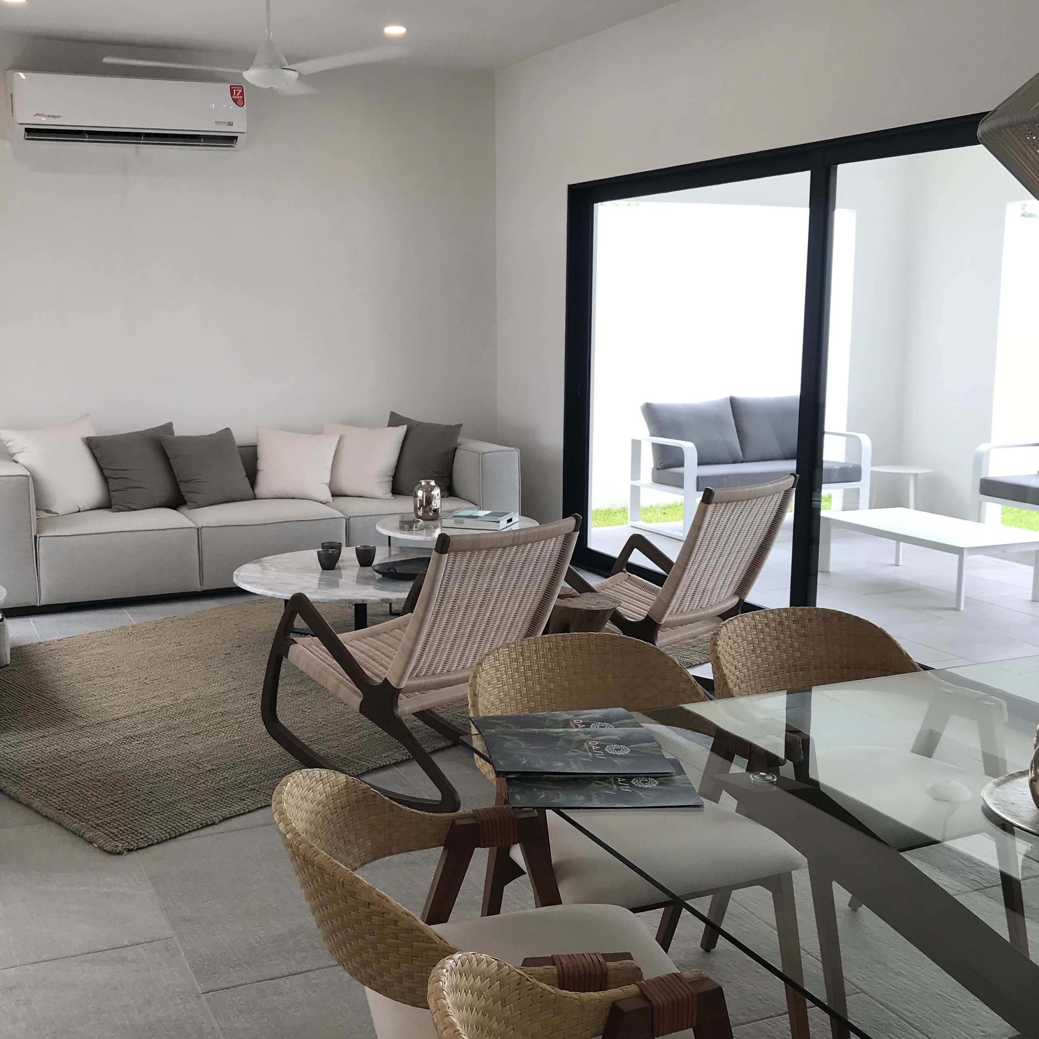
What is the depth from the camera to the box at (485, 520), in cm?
648.9
